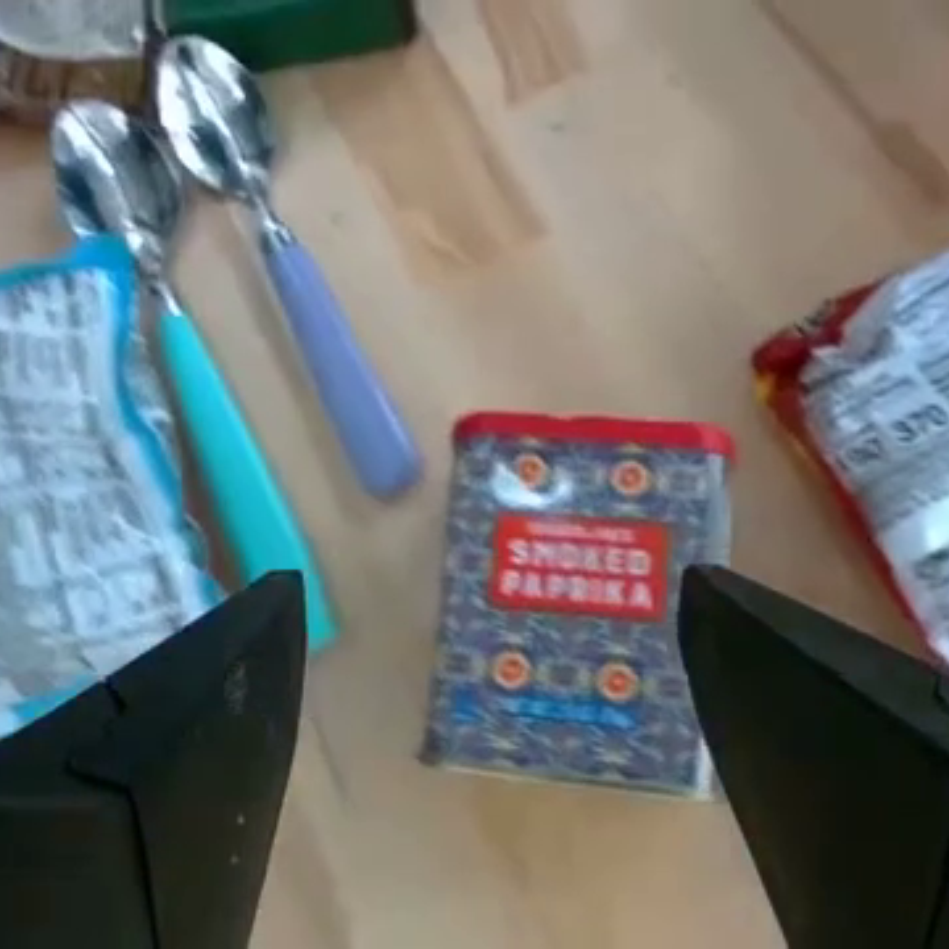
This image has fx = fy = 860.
Holding the gripper still, which way must the teal-handled spoon at (185, 396) be shifted, right or left as the camera sees it, to end up at the gripper?
right
Want the blue-handled spoon at (291, 293) farther from the image centre? Push it from which side, left or right?
right
Would pushing the teal-handled spoon at (185, 396) toward the gripper mean moving it rightward in the camera's view?
yes
